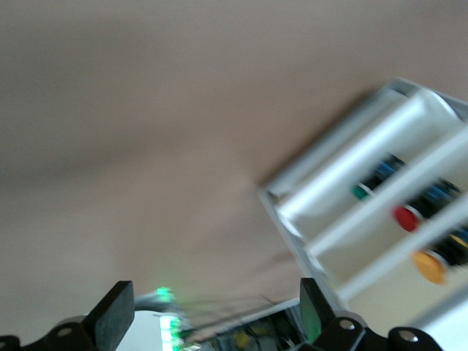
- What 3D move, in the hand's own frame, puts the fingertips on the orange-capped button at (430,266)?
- Right: 21.7cm, then down: 4.3cm, then forward: 13.2cm.
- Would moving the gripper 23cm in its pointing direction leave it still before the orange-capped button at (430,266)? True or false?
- False.
